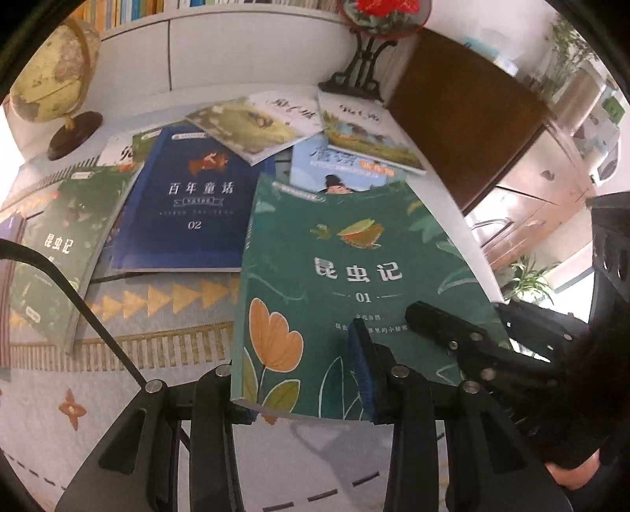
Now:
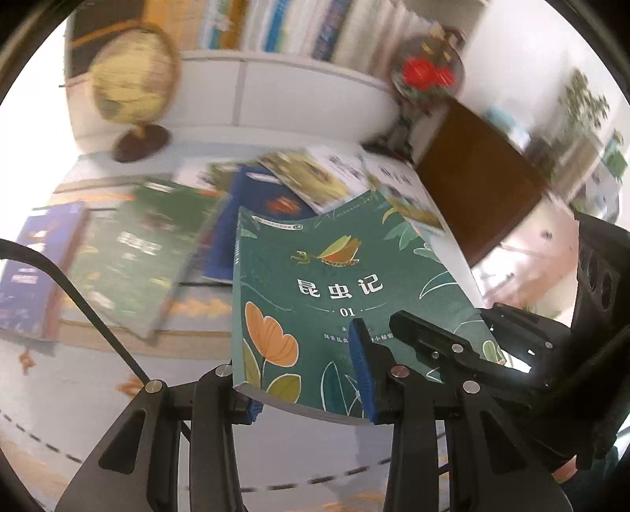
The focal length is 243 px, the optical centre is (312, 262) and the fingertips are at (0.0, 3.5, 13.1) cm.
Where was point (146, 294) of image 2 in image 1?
[62, 300]
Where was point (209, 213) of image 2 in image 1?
[121, 190]
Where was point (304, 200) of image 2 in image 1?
[234, 151]
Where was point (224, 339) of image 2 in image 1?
[140, 343]
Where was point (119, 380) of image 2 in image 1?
[59, 400]
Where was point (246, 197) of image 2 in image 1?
[164, 163]
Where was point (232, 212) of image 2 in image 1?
[143, 184]
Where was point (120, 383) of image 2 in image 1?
[60, 403]
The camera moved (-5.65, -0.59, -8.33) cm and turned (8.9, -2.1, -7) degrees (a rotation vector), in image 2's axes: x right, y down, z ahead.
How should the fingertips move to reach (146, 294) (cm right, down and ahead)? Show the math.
Same point in image 1: (62, 300)
Lens distortion: too large to triangulate
Depth by eye ≈ 22.9 cm
Right of the camera ≈ -19.0 cm
Down from the camera ≈ 3.6 cm
From the fingertips = (right, down, depth) - fingertips = (-19.0, 3.6, 22.9) - (0.0, 3.5, 13.1) = (-19.0, 0.1, 9.8) cm
Between the fingers? no
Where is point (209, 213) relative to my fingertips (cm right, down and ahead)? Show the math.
Same point in image 1: (121, 190)
Lens distortion: too large to triangulate
Depth by eye ≈ 30.3 cm
Right of the camera ≈ -13.9 cm
Down from the camera ≈ -6.6 cm
From the fingertips = (right, down, depth) - fingertips = (-13.9, -6.6, 30.3) - (0.0, 3.5, 13.1) = (-13.9, -10.1, 17.2) cm
Between the fingers? no
